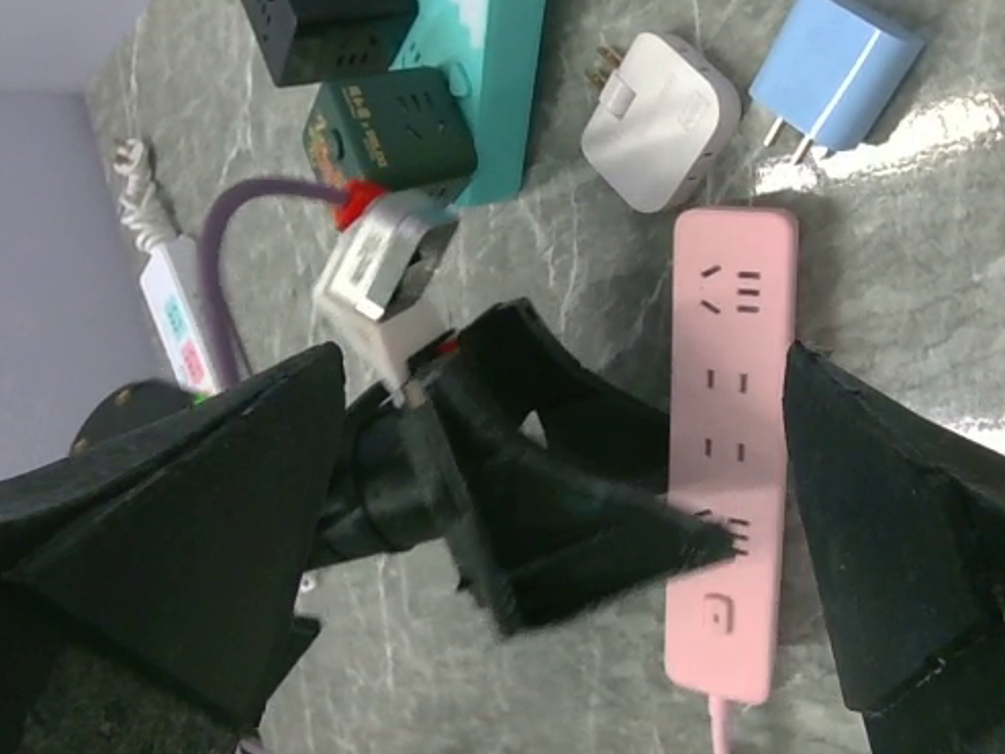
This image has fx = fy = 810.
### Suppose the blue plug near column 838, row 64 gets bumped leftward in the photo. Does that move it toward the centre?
yes

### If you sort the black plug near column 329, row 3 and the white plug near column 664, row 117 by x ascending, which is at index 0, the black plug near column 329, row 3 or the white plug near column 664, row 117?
the black plug

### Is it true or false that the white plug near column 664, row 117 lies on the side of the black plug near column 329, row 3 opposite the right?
false

